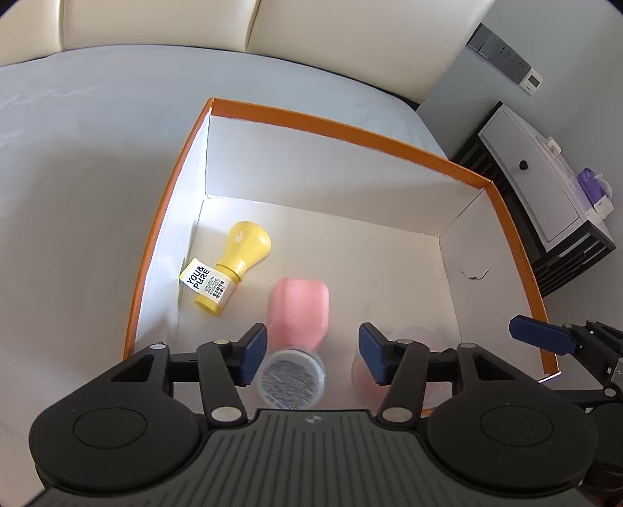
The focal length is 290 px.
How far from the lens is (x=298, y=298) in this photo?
203 millimetres

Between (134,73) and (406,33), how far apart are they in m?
0.539

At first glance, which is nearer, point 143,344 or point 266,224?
point 143,344

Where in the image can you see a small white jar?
[291,378]

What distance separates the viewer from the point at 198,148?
0.192 metres

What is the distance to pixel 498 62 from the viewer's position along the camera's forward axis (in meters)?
0.557

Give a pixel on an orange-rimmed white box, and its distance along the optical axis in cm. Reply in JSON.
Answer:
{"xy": [351, 133], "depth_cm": 22.3}

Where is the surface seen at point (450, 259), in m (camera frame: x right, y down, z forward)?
(0.165, -0.001, 0.322)

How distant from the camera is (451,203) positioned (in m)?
0.294

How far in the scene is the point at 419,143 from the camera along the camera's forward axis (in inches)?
19.48

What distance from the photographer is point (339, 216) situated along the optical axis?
0.315 m

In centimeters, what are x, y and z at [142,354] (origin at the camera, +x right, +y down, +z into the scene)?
(-5.7, 3.2, 8.3)

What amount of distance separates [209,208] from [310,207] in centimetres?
10.3

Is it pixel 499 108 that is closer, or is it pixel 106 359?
pixel 106 359

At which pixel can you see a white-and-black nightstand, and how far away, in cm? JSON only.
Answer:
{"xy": [545, 203], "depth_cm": 53.9}

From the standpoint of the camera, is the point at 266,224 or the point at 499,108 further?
the point at 499,108

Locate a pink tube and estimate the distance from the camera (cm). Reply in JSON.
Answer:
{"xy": [299, 308], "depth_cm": 20.0}

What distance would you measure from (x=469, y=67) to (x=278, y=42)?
20.67 inches

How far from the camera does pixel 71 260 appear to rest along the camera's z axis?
195mm

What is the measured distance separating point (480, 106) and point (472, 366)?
0.931m

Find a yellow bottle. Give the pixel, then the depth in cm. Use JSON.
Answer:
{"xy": [237, 265], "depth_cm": 22.3}

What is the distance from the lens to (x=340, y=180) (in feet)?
0.885
